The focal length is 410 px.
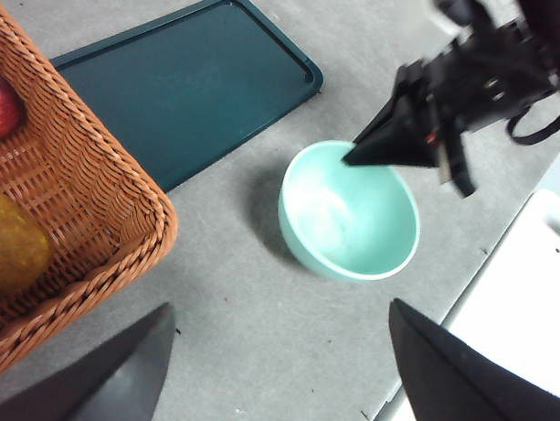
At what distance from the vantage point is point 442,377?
88 mm

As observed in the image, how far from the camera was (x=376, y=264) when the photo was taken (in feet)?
1.154

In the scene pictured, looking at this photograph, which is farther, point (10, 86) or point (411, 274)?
point (411, 274)

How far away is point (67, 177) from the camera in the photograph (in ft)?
1.074

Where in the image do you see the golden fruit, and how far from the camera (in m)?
[11, 242], 0.257 m

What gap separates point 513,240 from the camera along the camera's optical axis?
457 mm

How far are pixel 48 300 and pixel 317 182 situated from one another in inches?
9.30

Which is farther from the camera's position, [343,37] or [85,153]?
[343,37]

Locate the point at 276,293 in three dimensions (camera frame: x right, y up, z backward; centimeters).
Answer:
(-0.3, -7.0, -35.0)

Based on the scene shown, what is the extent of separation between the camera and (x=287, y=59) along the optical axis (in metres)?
0.479

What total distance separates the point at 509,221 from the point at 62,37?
50.6 cm

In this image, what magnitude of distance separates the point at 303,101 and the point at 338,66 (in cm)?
8.5

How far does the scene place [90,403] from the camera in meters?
0.079

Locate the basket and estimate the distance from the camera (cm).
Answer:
[86, 212], 32.7 cm

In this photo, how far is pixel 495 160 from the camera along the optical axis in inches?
20.04

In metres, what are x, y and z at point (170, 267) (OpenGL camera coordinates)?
(-0.088, -0.046, -0.333)

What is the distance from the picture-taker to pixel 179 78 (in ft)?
1.379

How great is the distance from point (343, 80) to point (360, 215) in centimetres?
19.1

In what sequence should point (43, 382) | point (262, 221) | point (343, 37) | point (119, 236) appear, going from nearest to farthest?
point (43, 382)
point (119, 236)
point (262, 221)
point (343, 37)
